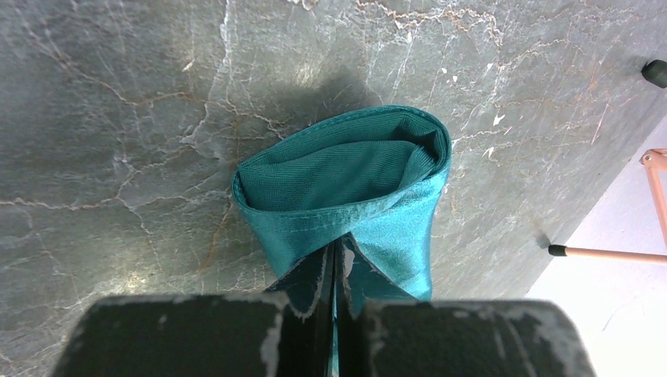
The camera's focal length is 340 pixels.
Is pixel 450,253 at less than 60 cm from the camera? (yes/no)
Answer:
yes
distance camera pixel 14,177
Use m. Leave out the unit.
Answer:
0.074
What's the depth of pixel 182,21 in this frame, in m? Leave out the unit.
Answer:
0.078
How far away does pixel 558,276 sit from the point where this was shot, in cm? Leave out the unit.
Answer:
71.2
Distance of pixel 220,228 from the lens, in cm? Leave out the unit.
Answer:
11.8
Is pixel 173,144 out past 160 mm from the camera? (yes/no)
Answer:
no
